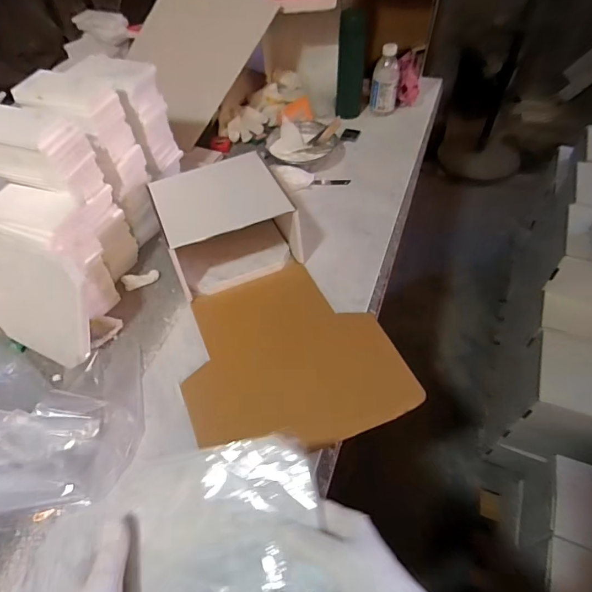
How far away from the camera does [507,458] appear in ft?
4.030

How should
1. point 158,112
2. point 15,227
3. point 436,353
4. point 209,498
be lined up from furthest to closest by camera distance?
point 436,353 → point 158,112 → point 15,227 → point 209,498

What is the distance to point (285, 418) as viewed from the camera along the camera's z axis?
0.688 m

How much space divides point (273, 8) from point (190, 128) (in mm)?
340

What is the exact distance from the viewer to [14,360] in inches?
27.65

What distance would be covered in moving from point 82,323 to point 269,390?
31.7cm

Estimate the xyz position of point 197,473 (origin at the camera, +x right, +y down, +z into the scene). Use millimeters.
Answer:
(-99, 178, 414)

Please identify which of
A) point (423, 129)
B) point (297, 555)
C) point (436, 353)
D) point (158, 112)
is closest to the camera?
point (297, 555)

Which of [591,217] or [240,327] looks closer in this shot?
[240,327]

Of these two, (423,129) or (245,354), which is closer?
(245,354)

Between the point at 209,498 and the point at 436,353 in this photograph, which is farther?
the point at 436,353

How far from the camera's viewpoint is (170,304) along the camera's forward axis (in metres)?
0.793

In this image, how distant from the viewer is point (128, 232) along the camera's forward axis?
0.802 metres

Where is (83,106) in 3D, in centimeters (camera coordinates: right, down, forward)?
(-33.9, -30.0, 68.1)

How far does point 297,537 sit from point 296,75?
1.211 metres

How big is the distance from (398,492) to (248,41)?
1.332 m

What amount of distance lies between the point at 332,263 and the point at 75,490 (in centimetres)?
57.2

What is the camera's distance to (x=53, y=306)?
0.656 meters

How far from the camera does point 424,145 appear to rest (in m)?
1.102

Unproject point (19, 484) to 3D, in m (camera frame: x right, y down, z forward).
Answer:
(-0.383, 0.261, 0.558)

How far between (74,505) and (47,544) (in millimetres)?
53

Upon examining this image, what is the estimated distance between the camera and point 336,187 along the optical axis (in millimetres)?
982

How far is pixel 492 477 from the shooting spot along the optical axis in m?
1.495
